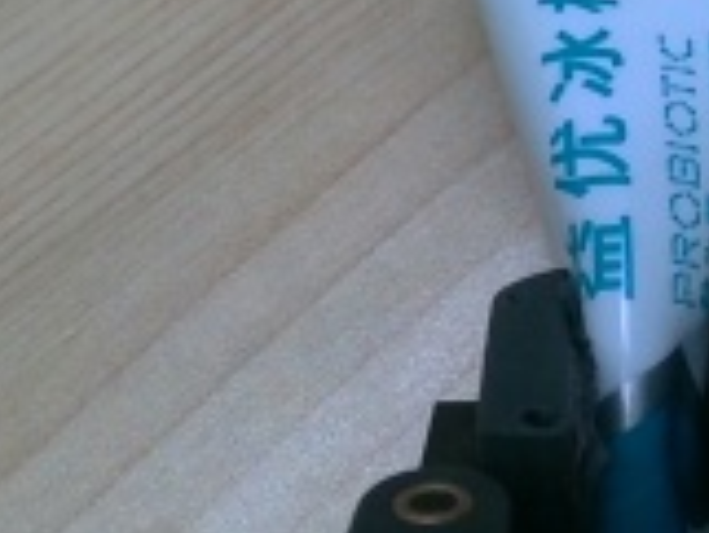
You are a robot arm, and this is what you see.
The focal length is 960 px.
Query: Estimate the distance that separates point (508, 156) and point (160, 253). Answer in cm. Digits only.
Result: 4.8
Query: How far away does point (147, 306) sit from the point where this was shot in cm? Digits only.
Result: 13.2
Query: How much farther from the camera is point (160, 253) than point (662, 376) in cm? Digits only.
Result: 4.9
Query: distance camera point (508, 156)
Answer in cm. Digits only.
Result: 12.3
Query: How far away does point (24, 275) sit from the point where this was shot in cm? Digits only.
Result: 13.7
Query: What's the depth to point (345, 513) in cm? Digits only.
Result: 12.1
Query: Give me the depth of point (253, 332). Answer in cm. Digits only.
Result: 12.8
